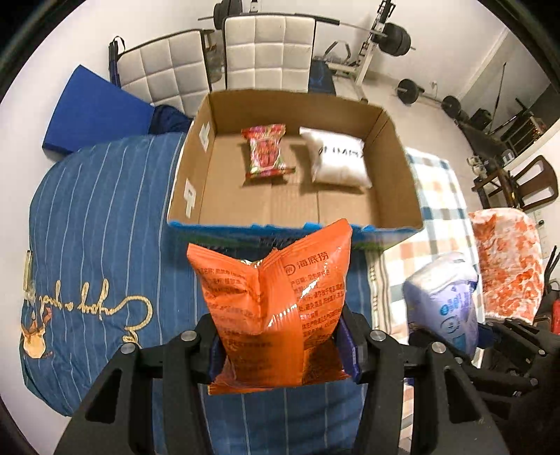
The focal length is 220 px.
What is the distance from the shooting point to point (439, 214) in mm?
396

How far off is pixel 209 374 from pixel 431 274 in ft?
0.468

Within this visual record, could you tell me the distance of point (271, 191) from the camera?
0.375 m

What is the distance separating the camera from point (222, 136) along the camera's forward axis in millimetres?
399

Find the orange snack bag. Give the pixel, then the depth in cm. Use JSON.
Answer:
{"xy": [276, 301], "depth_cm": 8.1}

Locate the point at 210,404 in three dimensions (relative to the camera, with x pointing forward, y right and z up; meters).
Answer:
(0.262, -0.115, -0.272)

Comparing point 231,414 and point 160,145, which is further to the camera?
point 160,145

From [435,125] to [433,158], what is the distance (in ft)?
6.819

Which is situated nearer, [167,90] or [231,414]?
[231,414]

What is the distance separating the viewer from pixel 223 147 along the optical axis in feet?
1.284

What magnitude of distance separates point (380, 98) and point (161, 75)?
195.1cm

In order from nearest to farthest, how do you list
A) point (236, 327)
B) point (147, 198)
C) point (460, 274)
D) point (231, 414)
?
point (236, 327)
point (460, 274)
point (231, 414)
point (147, 198)

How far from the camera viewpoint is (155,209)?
0.343 meters

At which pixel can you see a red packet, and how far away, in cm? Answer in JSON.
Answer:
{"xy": [266, 151], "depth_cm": 36.0}

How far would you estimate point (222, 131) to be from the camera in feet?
1.297

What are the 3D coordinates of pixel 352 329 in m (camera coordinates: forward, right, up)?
(0.079, 0.029, -0.037)

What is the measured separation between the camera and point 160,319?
294mm

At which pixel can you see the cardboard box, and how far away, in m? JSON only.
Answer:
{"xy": [395, 168], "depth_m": 0.323}

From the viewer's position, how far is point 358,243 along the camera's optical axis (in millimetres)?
309

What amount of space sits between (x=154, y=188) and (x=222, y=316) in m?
0.372
